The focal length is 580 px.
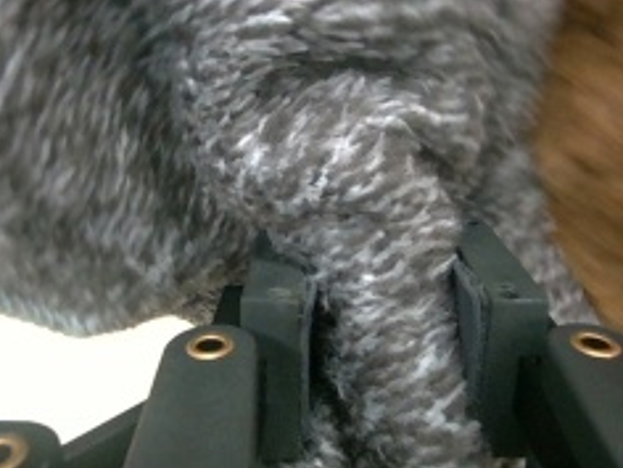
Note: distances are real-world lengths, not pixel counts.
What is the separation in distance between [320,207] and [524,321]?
30mm

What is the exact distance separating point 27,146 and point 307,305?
44 mm

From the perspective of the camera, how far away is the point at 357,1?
0.072 metres

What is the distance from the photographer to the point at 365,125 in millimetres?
77

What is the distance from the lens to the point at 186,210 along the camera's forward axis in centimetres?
9.2

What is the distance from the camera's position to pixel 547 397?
2.60 inches

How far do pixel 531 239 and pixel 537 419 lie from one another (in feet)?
0.120

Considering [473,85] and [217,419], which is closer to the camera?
[217,419]

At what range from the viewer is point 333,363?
8.2 centimetres

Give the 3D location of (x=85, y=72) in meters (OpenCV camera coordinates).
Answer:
(-0.031, -0.022, 0.078)

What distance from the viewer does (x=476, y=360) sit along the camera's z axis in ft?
0.245

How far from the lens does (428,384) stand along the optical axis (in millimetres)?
77

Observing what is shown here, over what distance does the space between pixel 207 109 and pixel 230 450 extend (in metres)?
0.047

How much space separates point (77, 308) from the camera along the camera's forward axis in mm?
95

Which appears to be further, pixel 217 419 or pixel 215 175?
pixel 215 175

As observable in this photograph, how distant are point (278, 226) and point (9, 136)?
3.8 centimetres

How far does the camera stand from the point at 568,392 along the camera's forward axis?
0.200ft

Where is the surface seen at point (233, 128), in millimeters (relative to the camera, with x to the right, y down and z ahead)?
(-11, -15, 80)

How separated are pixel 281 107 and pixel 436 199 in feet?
0.083

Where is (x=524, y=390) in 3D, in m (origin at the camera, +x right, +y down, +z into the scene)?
(0.027, 0.020, 0.073)
